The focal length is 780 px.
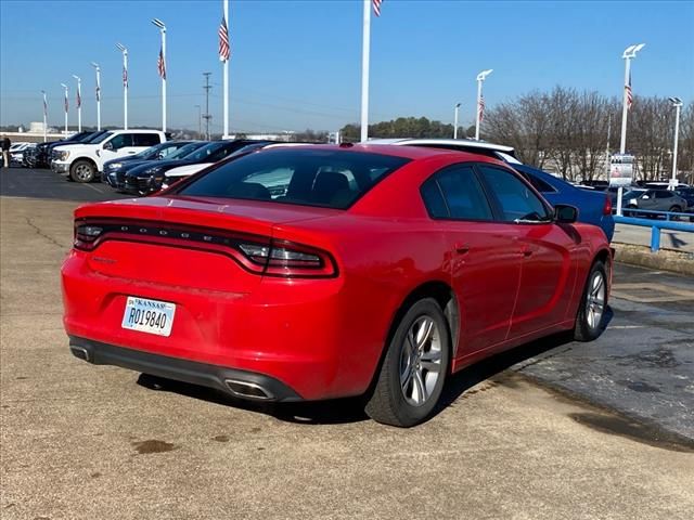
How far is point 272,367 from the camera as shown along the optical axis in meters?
3.66

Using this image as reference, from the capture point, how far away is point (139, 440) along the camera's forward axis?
4.07 metres

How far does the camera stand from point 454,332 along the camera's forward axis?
183 inches

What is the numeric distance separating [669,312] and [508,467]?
5.39m

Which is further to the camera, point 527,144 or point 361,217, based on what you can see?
point 527,144

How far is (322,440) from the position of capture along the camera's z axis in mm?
4148

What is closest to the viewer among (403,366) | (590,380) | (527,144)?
(403,366)

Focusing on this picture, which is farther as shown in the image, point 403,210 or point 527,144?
point 527,144

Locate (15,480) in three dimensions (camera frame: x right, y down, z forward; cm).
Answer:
(-151, 101, 355)

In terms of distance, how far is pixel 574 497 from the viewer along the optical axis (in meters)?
3.55

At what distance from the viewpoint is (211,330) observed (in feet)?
12.2

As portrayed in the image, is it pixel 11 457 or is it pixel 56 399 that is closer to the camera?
pixel 11 457

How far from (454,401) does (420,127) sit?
47.3 meters

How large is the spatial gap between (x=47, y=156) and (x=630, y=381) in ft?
130

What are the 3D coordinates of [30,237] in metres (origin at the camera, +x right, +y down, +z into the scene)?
(-4.93, -0.35, 12.12)

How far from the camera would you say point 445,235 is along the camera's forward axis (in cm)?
446

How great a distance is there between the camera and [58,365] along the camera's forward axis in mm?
5422

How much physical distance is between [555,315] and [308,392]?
281 cm

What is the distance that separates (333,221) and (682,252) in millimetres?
10652

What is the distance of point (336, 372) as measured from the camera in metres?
3.79

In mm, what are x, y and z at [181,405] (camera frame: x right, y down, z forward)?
(-988, 871, 4645)

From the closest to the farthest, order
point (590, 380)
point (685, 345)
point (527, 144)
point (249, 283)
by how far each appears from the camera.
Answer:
point (249, 283) → point (590, 380) → point (685, 345) → point (527, 144)

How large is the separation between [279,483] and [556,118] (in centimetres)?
6028
